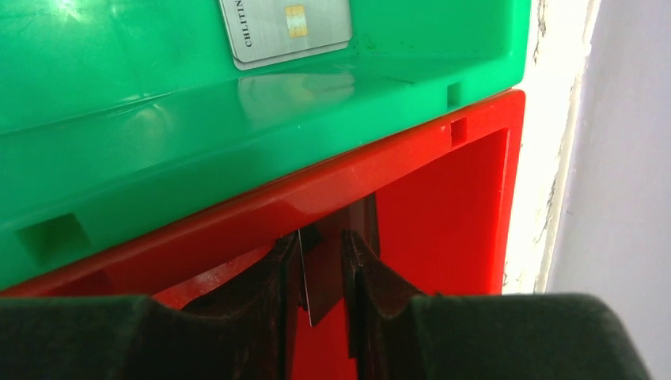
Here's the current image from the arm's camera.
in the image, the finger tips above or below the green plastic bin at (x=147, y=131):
below
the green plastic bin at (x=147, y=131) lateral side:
left
